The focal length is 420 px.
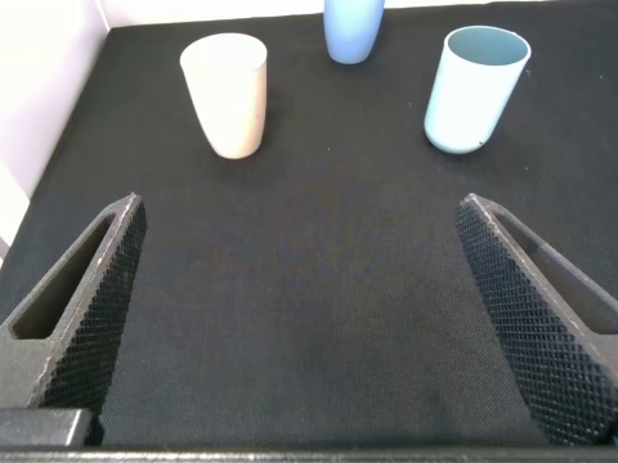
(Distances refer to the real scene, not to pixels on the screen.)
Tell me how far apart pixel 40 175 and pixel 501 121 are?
1.658 feet

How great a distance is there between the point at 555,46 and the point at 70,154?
0.621m

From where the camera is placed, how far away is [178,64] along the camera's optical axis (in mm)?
562

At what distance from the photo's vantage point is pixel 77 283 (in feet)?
0.300

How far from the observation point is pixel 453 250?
36.5 centimetres

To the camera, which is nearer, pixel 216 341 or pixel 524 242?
pixel 524 242

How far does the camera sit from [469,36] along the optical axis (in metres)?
0.399

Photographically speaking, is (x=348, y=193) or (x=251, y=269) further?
(x=348, y=193)

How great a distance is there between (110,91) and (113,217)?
50.0 centimetres

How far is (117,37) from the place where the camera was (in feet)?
2.030

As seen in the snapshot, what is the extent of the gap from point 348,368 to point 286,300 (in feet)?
0.230

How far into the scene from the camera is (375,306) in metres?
0.330

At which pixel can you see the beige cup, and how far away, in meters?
(225, 94), 0.359 meters

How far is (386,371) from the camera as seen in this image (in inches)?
11.74

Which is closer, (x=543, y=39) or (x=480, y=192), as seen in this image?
(x=480, y=192)

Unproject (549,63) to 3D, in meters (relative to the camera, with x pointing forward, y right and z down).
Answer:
(0.547, 0.295, -0.208)

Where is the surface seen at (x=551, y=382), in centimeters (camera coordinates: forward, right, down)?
(9.0, 4.9, 3.1)

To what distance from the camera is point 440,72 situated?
0.400 m
